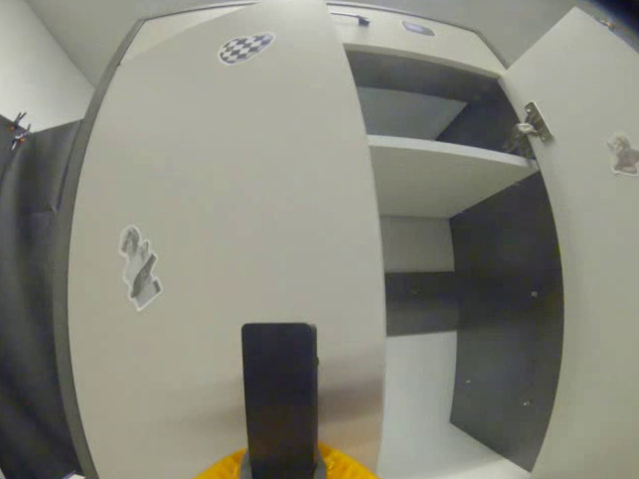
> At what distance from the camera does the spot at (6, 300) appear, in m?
Its depth is about 0.098 m.
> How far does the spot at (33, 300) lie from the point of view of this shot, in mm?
The depth is 109 mm.
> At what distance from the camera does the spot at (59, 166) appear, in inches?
Estimated at 5.0 in.
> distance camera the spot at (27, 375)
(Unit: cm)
Approximately 9.2 cm.
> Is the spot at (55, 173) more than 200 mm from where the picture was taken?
no
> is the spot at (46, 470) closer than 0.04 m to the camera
no
